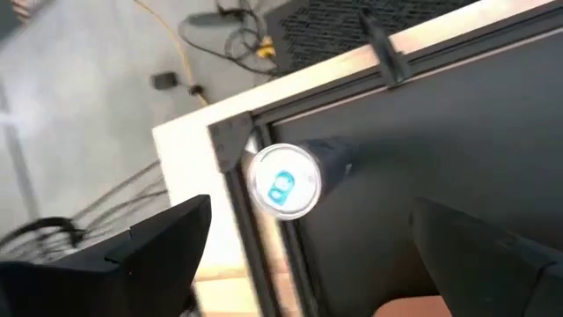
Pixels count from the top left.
<question>Camera-to-spot at pixel column 107, row 196 range in centimeters? No need to be exact.</question>
<answer>about 159 cm</answer>
<question>Find the depth of the spot at pixel column 271, row 70. Report lengths in centimeters. No need to be exact.</question>
<answer>about 117 cm</answer>
<question>Depth of the spot at pixel column 205, row 34 from the viewer in centimeters? No need to be exact.</question>
<answer>about 128 cm</answer>
<question>So is the spot at pixel column 116, row 47 further from the camera than 70 cm, would you say?</question>
<answer>yes</answer>
<question>Range to the spot at pixel column 270, row 127 in centimeters? No need to be exact.</question>
<answer>about 33 cm</answer>
<question>What depth does the camera see the spot at pixel column 293, row 98 at in centimeters? No need to be exact.</question>
<answer>about 30 cm</answer>
